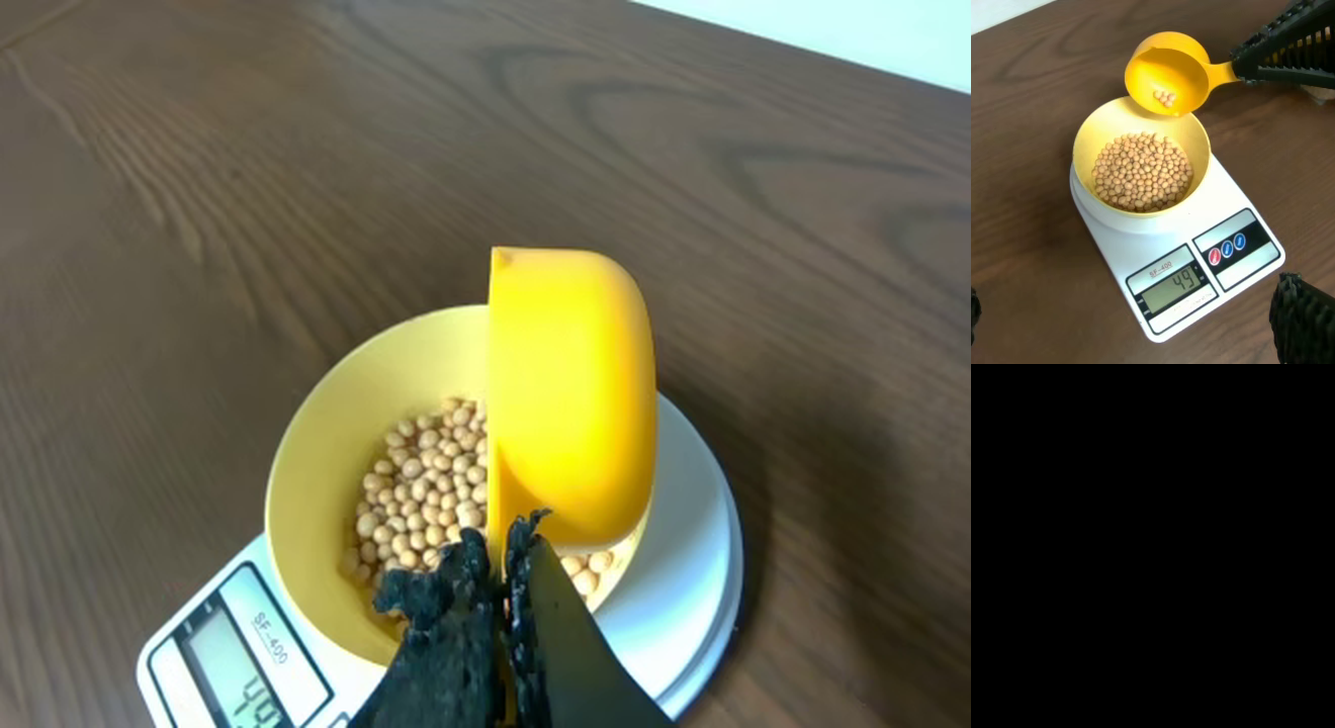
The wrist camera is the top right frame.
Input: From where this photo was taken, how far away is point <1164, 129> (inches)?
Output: Roughly 13.1 inches from the viewpoint.
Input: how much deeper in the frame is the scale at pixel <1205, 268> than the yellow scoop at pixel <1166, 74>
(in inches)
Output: Roughly 2.2 inches.
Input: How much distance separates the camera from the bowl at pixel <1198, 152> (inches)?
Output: It's 12.1 inches away.
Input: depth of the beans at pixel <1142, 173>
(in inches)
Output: I'd say 12.3 inches.
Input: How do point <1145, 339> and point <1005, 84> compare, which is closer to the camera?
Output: The nearer one is point <1145, 339>.
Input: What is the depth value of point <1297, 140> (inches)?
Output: 15.7 inches from the camera.
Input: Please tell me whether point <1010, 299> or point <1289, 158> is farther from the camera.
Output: Probably point <1289, 158>.
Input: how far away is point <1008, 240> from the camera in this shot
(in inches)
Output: Roughly 12.9 inches from the viewpoint.
